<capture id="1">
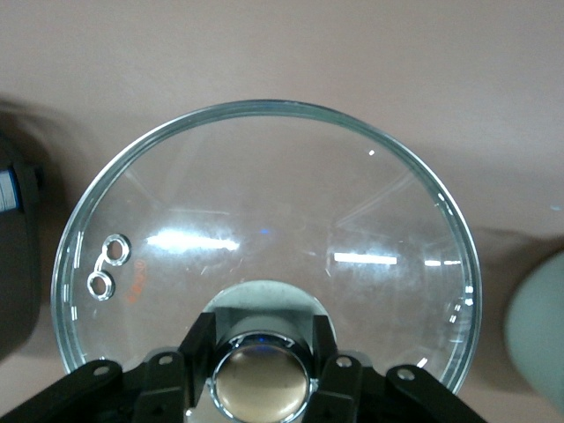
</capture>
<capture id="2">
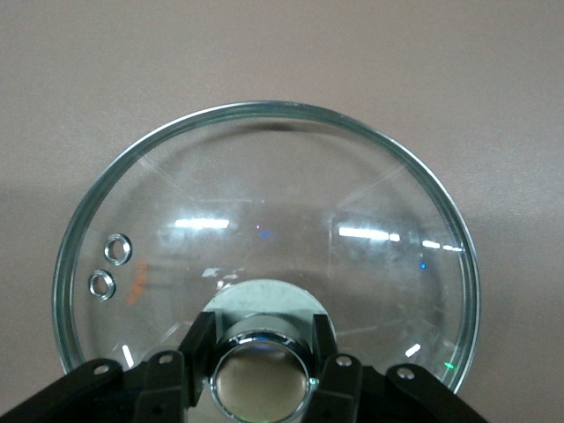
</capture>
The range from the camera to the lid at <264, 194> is 0.19 m.
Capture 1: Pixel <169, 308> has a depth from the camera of 0.19 m.
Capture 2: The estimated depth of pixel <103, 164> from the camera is 0.21 m.
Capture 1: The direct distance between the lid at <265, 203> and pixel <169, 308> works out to 0.08 m.
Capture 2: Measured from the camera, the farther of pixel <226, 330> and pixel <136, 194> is pixel <136, 194>.
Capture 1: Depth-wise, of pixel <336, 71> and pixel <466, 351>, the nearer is pixel <466, 351>.
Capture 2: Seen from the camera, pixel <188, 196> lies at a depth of 0.19 m.
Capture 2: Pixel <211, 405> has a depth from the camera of 0.22 m.
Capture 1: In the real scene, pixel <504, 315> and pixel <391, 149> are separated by 0.45 m, point to point.
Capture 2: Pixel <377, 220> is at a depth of 0.19 m.
